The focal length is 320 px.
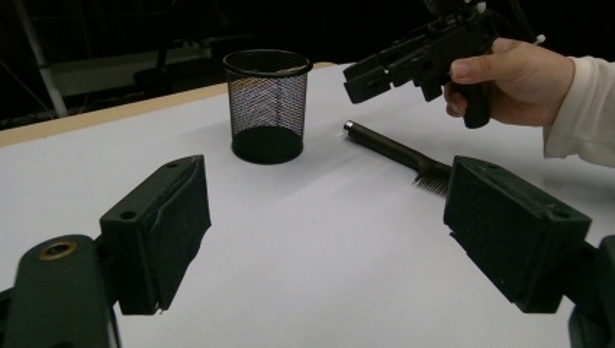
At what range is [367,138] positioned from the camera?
372 millimetres

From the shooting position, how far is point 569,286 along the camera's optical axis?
0.07m

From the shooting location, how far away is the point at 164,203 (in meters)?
0.08

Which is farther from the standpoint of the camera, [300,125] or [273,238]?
[300,125]

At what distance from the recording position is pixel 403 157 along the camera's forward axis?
350 mm

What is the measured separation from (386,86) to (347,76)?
55mm

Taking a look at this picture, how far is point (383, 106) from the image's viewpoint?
19.67 inches

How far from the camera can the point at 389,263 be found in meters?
0.24

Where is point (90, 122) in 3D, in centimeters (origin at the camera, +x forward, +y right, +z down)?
(43.7, -30.3, -7.2)

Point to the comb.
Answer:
(395, 152)

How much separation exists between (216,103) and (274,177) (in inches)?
8.36

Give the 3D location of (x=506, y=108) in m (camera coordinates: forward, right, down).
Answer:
(0.300, 0.191, -0.064)

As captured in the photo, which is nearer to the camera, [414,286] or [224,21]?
[414,286]

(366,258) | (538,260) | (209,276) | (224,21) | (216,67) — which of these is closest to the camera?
(538,260)

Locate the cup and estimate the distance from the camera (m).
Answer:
(267, 102), 0.299 m

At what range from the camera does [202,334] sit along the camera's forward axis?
0.602ft

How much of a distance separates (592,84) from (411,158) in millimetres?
162

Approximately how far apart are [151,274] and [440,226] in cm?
25.3

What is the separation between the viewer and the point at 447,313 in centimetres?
20.5
